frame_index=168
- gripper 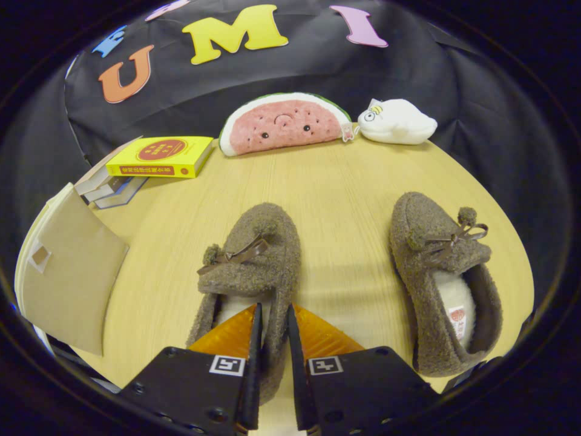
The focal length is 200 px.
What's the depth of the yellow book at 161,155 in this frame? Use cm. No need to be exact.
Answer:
38
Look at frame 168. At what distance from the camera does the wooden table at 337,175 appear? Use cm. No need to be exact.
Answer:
34
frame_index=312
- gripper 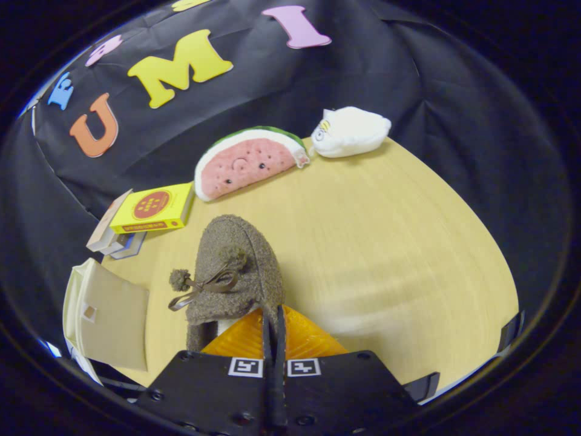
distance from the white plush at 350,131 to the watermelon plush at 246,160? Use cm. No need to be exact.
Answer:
26
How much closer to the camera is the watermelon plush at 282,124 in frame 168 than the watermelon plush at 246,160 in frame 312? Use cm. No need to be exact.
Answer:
6
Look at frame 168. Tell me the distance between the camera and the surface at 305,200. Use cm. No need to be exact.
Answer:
29
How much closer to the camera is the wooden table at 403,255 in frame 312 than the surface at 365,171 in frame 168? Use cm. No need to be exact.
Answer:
9
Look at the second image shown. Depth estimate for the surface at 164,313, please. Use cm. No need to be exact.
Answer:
28
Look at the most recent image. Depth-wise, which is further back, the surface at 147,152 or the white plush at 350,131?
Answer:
surface at 147,152
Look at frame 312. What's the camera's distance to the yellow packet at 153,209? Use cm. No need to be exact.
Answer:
47
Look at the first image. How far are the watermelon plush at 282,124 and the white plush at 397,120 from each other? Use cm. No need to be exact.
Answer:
26
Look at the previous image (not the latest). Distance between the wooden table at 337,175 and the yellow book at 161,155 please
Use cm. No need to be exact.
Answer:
41
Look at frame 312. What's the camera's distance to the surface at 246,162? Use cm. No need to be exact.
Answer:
44
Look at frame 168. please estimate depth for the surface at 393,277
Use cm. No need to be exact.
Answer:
17
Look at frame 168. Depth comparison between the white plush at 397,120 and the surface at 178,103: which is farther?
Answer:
surface at 178,103
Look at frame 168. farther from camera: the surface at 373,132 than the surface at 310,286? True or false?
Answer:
true
